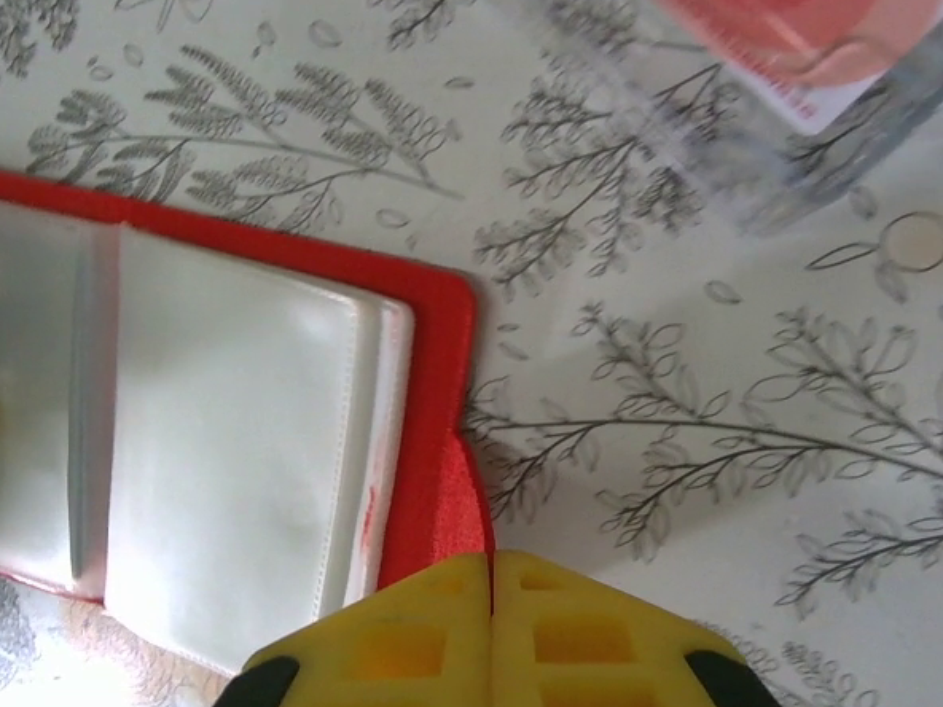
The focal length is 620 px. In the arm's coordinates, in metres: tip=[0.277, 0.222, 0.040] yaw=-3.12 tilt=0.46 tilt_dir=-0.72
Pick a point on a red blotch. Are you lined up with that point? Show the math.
Red blotch: at (781, 15)
Where the gripper would land: (538, 515)
Gap right in the image ≈ 0.039 m
Gap up in the image ≈ 0.084 m
Image right, in the arm's axes = (cos(yaw), sin(yaw)) = (cos(-3.12), sin(-3.12)) = (-1.000, -0.022)
Image up, in the arm's axes = (-sin(yaw), cos(yaw)) = (0.022, -1.000)
Move = gap right × image right + gap up × image up = 0.039 × (-1.000, -0.022) + 0.084 × (0.022, -1.000) = (-0.037, -0.085) m
New position = tip + move = (0.277, 0.222) + (-0.037, -0.085) = (0.240, 0.137) m
Length of the move = √((-0.037)² + (-0.085)²) = 0.093 m
Lined up (within 0.02 m)? 0.093 ≥ 0.02, so no
